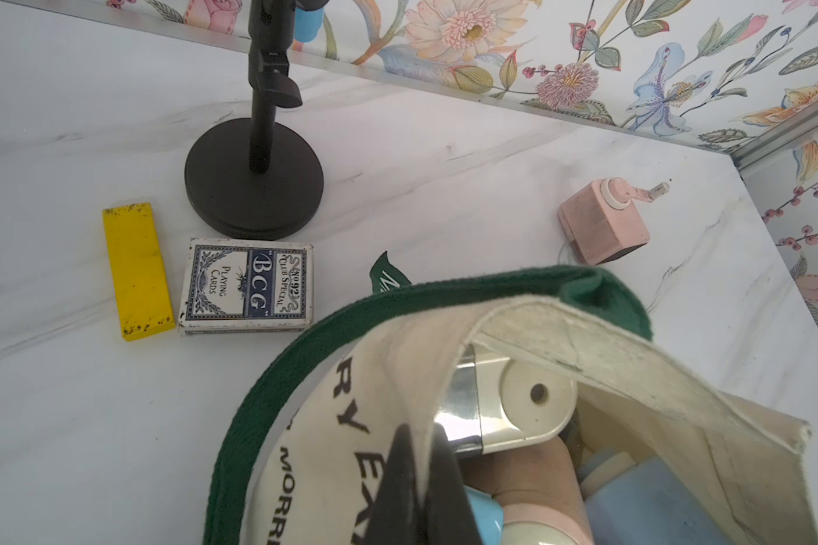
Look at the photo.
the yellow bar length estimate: 4 inches
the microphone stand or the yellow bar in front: the yellow bar
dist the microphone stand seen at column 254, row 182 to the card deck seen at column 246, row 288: 3 inches
